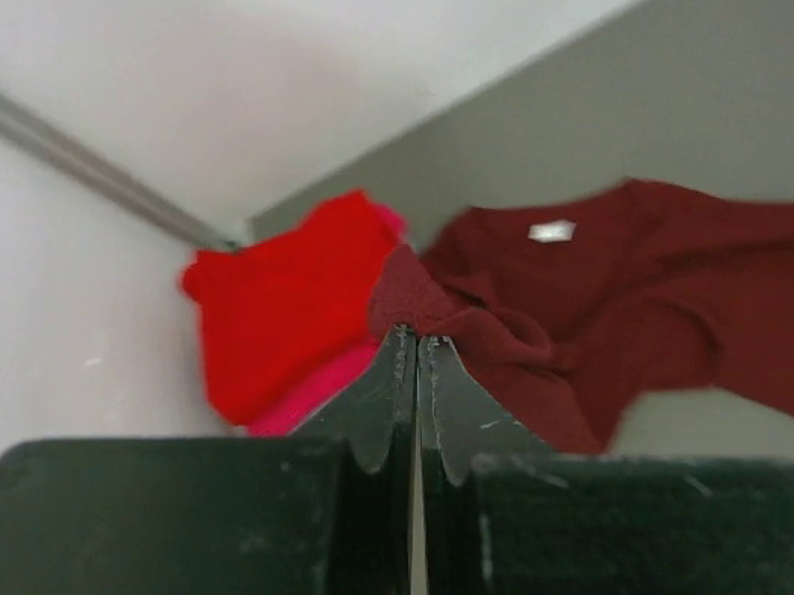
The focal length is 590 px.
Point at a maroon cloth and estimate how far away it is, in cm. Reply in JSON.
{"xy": [680, 288], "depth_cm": 53.5}
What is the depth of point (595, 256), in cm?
57.8
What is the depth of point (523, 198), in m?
0.647
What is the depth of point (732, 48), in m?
0.617
